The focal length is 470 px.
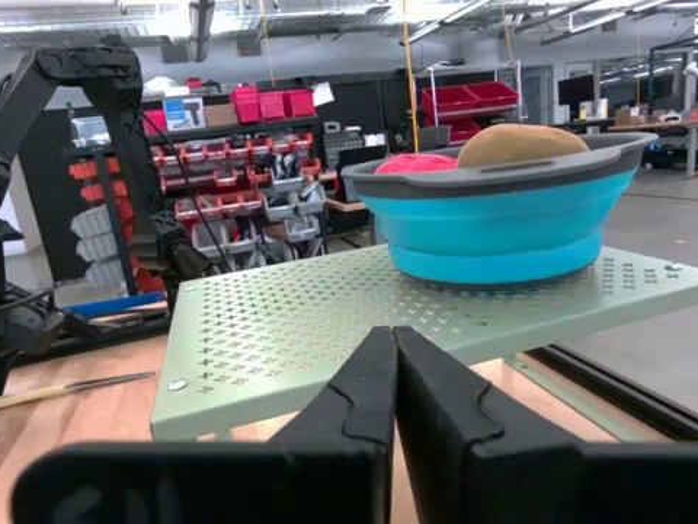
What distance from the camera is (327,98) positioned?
16.051ft

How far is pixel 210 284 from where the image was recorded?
0.396 metres

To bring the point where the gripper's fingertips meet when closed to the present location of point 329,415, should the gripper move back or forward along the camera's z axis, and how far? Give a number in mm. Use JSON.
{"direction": "back", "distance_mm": 45}

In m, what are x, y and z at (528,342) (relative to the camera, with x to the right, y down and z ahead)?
(0.092, 0.041, 0.241)

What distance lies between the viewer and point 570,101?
520.8cm

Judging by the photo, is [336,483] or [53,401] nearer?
[336,483]

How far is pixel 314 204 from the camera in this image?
104.44 inches

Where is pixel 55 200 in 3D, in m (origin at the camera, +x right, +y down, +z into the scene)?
(-2.339, -0.493, 3.709)

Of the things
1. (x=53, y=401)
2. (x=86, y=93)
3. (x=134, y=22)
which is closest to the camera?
(x=53, y=401)

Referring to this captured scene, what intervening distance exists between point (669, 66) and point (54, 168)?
6246 mm

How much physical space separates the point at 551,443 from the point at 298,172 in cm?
263.4

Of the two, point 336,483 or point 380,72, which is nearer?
point 336,483

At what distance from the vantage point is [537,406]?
1.412 feet

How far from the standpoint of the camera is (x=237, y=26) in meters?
4.863

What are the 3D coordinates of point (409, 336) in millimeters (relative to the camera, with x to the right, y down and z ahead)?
(13, 16, 99)

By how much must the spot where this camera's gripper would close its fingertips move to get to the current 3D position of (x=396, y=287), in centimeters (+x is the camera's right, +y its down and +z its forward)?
(2.3, -0.2, 21.4)

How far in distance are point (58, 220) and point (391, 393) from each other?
172.41 inches

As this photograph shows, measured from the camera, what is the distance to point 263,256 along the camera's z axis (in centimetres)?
269.6

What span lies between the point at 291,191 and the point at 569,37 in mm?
4207

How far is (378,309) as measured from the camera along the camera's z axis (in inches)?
11.34

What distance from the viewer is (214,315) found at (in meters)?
0.319

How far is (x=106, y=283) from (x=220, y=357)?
3.115 meters

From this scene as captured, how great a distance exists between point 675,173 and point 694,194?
127.4cm

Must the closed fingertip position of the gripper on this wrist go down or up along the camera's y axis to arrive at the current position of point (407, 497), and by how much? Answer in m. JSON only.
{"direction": "down", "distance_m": 0.153}

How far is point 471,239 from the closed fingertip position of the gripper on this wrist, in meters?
0.171

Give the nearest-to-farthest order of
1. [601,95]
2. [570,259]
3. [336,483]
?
[336,483]
[570,259]
[601,95]

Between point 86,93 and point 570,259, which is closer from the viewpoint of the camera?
point 570,259
